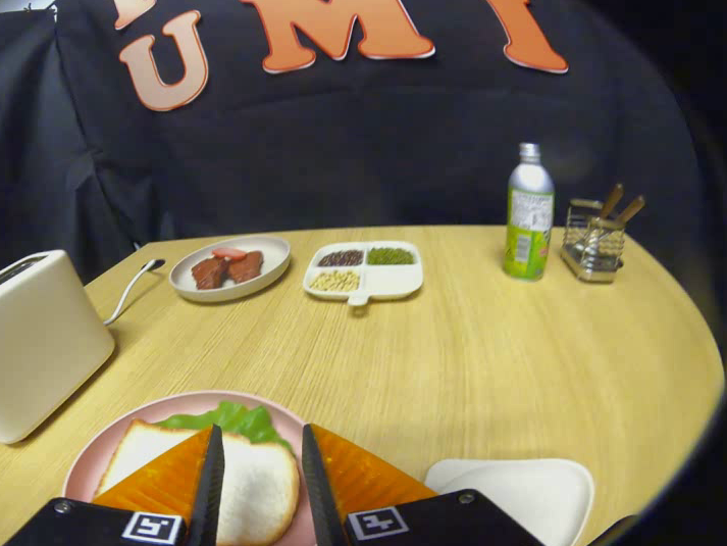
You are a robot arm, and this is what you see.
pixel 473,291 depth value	16 inches.
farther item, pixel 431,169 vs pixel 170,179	Pixel 170,179.
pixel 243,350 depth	13 inches.
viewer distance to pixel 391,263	18 inches.
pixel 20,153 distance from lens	21 inches.
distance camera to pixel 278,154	27 inches.
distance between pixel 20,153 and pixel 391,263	42 inches.
